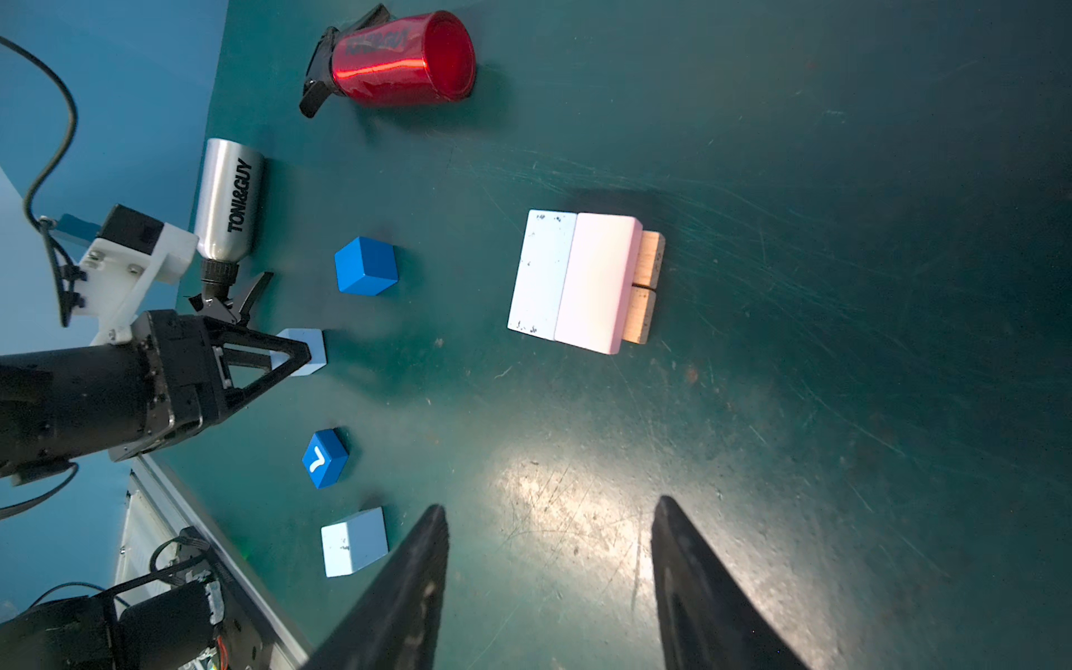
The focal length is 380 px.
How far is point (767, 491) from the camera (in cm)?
16.1
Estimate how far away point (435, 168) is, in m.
0.279
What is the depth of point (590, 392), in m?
0.205
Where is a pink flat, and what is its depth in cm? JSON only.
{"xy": [598, 282], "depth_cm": 17.7}
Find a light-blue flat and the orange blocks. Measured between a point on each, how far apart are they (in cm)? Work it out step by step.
Light-blue flat: at (542, 272), depth ≈ 19.2 cm
Orange blocks: at (648, 258), depth ≈ 18.1 cm
Difference in the image plane ≈ 5.1 cm
Depth difference = 19.2 − 18.1 = 1.1 cm
Straight-line distance = √(difference in the image plane² + depth difference²) = √(5.1² + 1.1²) = 5.2 cm
